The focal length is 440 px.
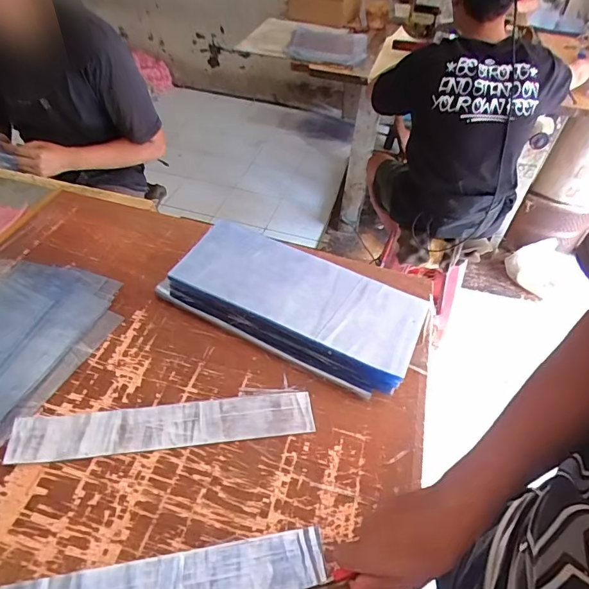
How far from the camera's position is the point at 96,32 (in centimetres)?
110.3

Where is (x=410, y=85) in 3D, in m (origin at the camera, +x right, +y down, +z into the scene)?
(0.302, -0.544, 1.136)

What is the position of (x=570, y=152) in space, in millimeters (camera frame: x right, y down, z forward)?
(1207, -623, 1910)

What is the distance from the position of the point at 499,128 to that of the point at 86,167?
1.131 m

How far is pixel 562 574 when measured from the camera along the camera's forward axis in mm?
273

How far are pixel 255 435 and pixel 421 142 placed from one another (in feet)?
3.286

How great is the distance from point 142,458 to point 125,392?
0.334ft

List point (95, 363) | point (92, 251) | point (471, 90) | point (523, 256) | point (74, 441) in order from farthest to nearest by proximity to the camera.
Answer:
point (523, 256), point (471, 90), point (92, 251), point (95, 363), point (74, 441)

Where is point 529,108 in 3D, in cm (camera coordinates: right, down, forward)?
(62.4, -49.3, 115.7)

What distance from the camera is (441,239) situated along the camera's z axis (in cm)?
137.1

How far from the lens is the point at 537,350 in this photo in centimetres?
218.7

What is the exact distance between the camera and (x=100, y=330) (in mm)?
671

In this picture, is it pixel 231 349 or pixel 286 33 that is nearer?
pixel 231 349

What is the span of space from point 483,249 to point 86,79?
4.176 ft

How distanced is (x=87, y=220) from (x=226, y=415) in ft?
1.691

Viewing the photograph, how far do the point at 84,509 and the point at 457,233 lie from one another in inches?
47.79

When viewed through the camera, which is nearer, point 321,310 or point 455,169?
point 321,310

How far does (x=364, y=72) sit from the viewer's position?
152.7 cm

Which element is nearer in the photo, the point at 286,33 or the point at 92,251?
the point at 92,251

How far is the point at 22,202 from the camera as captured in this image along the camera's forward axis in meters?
0.943

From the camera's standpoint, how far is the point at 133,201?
0.933m

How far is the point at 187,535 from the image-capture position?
487 mm

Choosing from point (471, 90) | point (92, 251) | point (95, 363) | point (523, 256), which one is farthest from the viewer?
point (523, 256)
